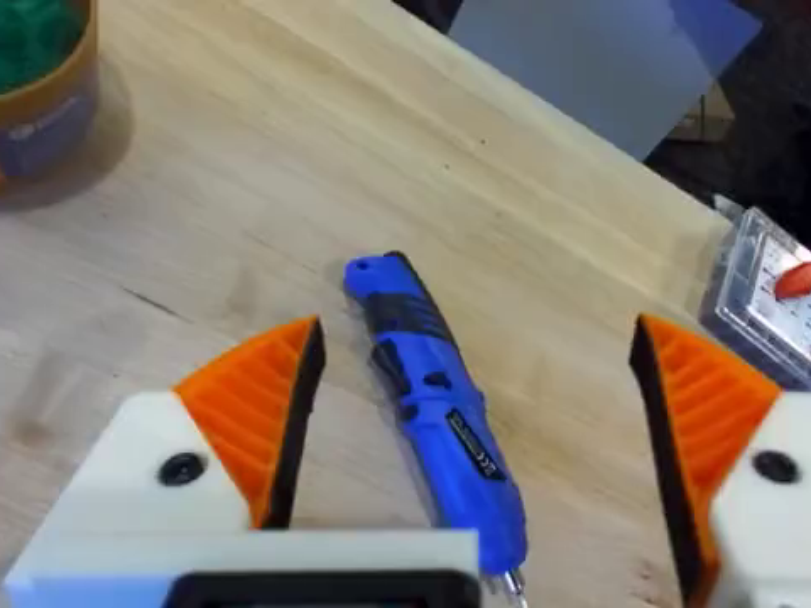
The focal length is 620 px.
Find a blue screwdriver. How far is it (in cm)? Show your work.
Pixel: (436, 406)
Opposite edges: (379, 256), (502, 572)
Span in pixels = sqrt((502 - 379)^2 + (572 - 256)^2) = 339 px
True span: about 20.2 cm
Depth = focal length * true span / span in pixels = 620 * 20.2 / 339 = 36.9 cm
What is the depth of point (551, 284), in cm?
48.1
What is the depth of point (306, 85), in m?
0.450
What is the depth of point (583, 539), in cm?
41.6
